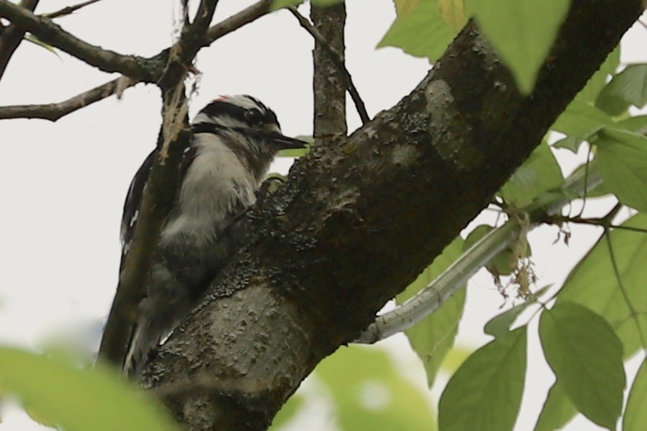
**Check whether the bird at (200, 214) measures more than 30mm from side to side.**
Yep

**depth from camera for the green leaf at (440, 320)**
600mm

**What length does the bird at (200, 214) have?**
170mm

